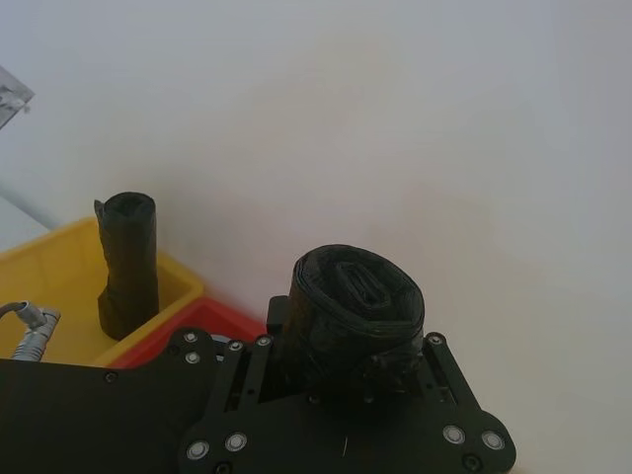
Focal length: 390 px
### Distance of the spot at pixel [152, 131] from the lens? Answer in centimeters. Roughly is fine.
36

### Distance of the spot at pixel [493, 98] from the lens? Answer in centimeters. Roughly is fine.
22

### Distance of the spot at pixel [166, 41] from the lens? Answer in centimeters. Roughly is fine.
30

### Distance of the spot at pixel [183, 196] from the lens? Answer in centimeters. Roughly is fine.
37

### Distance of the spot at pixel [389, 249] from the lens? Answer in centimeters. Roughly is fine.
29

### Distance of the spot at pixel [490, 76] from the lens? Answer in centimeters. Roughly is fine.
21

